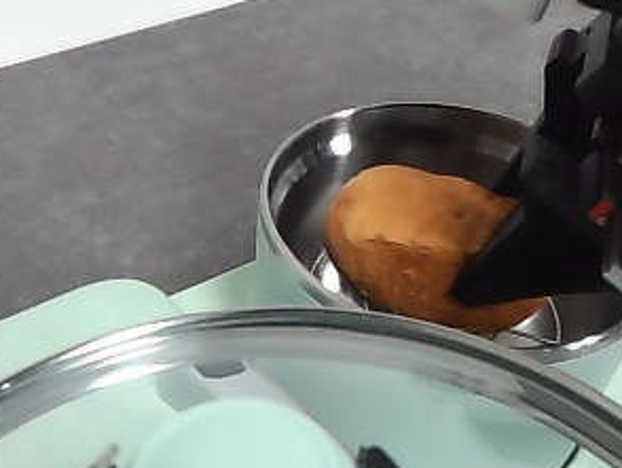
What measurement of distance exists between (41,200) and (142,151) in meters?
0.082

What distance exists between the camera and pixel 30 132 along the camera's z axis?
25.09 inches

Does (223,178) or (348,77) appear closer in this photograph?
(223,178)

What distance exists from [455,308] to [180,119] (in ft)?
1.132

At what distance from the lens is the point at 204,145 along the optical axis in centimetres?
64.8

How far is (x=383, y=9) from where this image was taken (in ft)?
2.712

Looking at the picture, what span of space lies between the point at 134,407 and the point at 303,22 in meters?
0.496

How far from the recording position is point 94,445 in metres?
0.351

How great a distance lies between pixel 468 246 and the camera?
374 mm

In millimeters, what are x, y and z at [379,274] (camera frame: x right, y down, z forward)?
(27, 16, 378)

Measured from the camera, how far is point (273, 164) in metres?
0.401

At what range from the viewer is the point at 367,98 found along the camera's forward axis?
0.716 meters

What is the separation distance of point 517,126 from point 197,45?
14.61 inches

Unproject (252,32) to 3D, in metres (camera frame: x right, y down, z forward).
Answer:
(-0.047, -0.162, 0.775)

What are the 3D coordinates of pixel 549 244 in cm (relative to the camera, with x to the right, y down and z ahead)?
(8.4, 0.4, 35.0)

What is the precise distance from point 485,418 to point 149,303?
0.153 metres

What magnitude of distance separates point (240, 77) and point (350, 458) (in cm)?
62.1

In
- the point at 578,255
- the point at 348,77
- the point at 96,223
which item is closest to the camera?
the point at 578,255

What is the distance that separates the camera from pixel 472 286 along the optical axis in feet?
1.205

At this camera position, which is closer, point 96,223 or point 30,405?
point 30,405

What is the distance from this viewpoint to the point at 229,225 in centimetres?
58.5

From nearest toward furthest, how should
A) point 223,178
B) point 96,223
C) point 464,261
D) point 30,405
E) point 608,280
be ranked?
point 30,405 < point 608,280 < point 464,261 < point 96,223 < point 223,178

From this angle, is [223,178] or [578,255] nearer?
[578,255]
